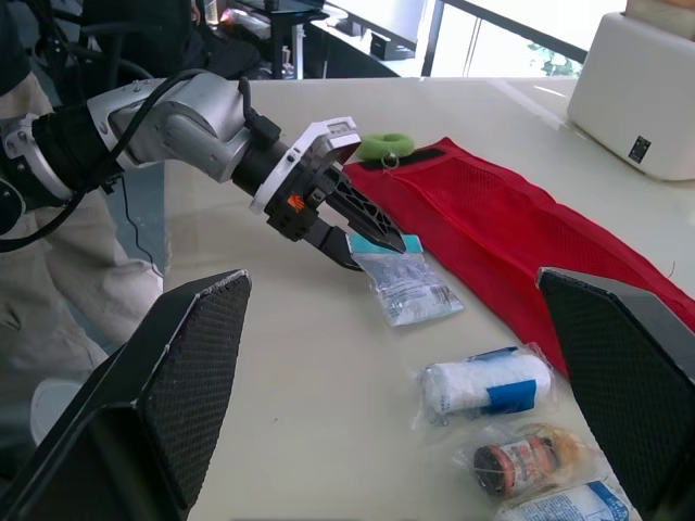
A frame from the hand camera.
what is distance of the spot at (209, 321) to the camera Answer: Approx. 7.7 cm
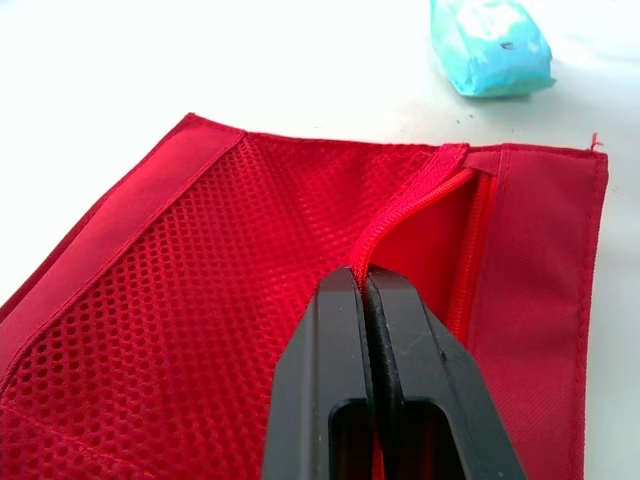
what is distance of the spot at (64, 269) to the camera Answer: Approx. 13.2 cm
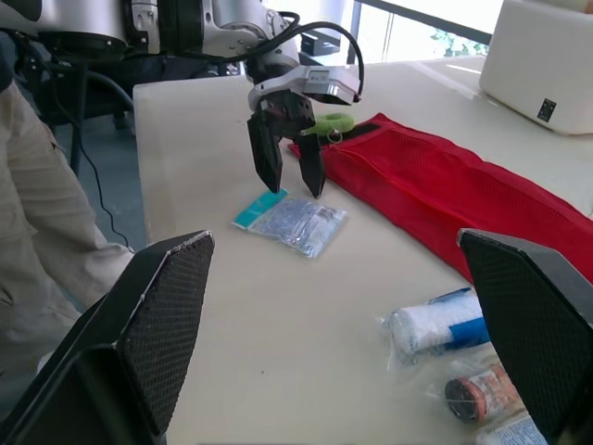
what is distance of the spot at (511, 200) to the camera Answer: Approx. 39.9 cm
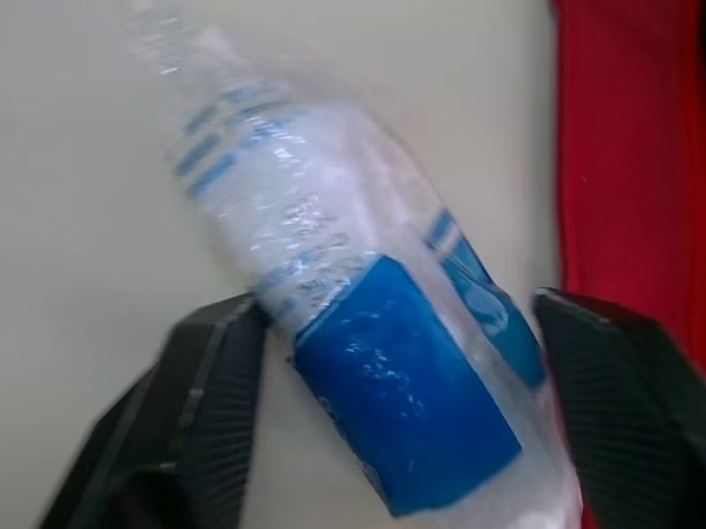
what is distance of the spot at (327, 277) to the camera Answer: Approx. 9.1 cm
